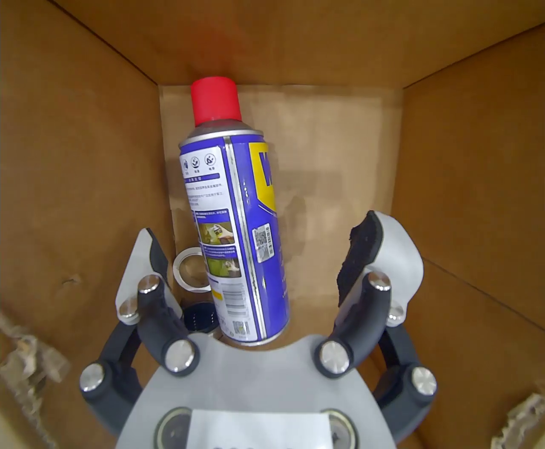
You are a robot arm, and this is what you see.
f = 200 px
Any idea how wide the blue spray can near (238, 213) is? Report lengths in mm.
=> 58 mm
